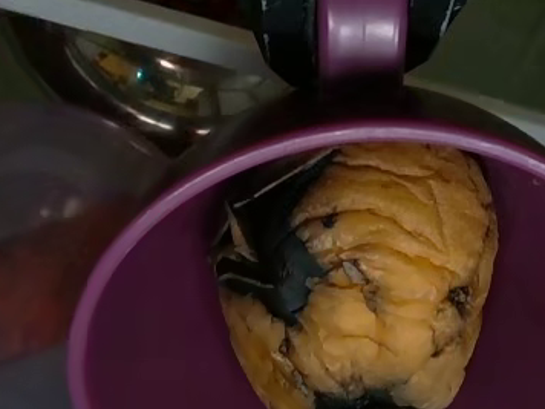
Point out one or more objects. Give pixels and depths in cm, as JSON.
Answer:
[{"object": "purple cup", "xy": [375, 371], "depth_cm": 10.8}, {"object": "brown muffin", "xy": [363, 276], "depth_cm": 10.1}]

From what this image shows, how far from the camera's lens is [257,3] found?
0.078m

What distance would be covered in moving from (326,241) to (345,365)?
23 mm

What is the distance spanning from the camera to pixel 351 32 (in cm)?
7.7

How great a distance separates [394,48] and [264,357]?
0.066 metres

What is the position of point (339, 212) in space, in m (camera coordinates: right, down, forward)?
(0.011, 0.001, 0.100)

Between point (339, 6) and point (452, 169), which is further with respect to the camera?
point (452, 169)

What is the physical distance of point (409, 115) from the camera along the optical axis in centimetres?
7.2

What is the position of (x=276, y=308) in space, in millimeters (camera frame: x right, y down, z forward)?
(1, 19, 112)

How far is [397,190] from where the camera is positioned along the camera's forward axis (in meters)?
0.099

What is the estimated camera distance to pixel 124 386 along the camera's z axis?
12.0cm

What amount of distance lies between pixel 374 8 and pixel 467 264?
50mm

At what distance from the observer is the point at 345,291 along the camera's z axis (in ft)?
0.338

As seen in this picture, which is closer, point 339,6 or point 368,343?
point 339,6

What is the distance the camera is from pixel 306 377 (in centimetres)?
11.2

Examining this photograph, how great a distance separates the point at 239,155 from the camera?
0.075 meters

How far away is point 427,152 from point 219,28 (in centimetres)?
7.8
